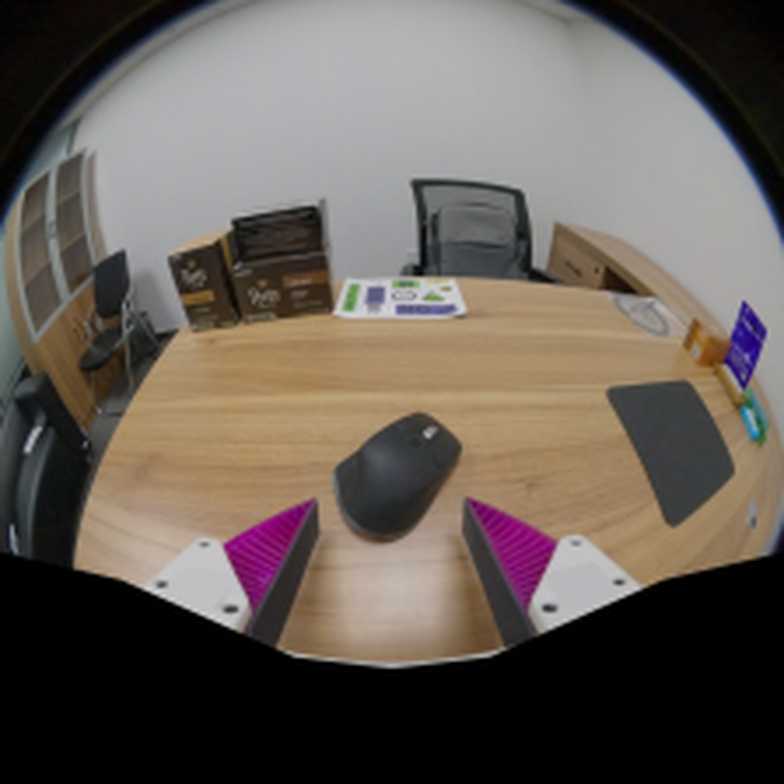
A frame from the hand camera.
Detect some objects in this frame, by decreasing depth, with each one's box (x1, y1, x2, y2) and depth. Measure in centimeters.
- wooden cabinet: [546, 224, 644, 294]; 100.8 cm
- black office chair: [402, 178, 560, 284]; 81.8 cm
- white printed paper: [332, 276, 469, 318]; 49.2 cm
- brown cardboard box: [231, 252, 332, 322]; 41.1 cm
- brown cardboard box: [168, 231, 238, 332]; 35.8 cm
- black computer mouse: [332, 413, 462, 539]; 20.8 cm

